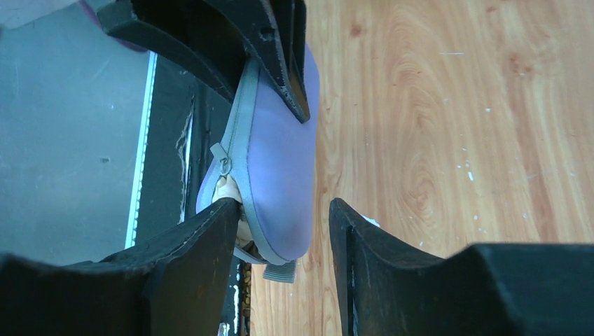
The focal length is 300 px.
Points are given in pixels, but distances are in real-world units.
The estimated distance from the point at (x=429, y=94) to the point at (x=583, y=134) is 14 cm.
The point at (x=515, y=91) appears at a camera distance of 29 cm.
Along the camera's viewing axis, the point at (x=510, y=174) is 27 cm out.
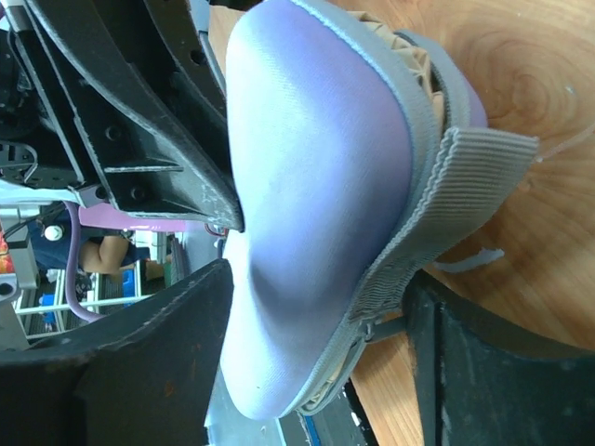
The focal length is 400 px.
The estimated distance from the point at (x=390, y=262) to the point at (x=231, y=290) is 7 cm.
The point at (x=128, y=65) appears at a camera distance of 17 cm.
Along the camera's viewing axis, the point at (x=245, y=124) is 12 cm out.
